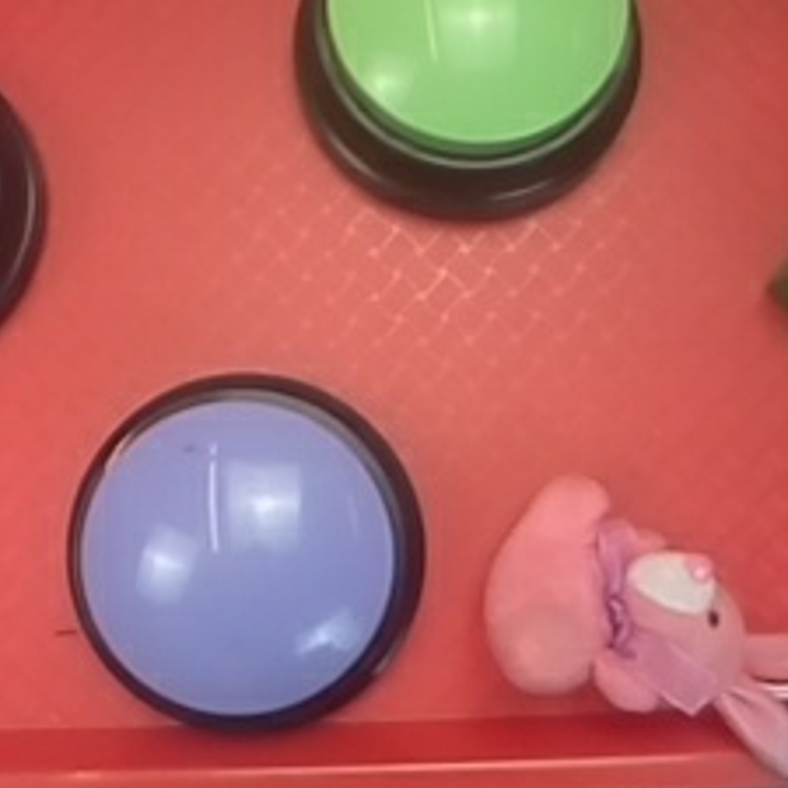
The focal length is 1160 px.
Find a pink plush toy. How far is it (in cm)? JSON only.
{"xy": [590, 604], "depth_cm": 26.7}
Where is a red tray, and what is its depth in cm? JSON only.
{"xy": [604, 334], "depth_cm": 29.5}
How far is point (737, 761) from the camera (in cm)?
27.2
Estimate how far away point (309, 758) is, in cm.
27.4
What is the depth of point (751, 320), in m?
0.30
